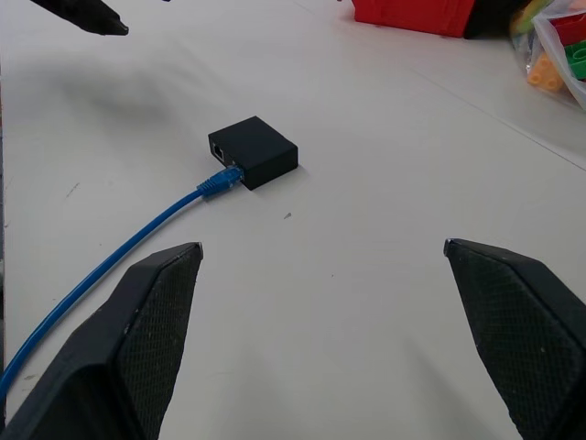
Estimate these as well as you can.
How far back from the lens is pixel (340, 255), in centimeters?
About 21.6 centimeters.
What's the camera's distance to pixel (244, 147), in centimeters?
Depth: 25.8 centimeters.
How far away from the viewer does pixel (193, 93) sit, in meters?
Maybe 0.341 meters.
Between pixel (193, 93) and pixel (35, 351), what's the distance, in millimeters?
Best guess: 251 millimeters.
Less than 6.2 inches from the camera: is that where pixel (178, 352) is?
yep
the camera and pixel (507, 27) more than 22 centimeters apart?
yep
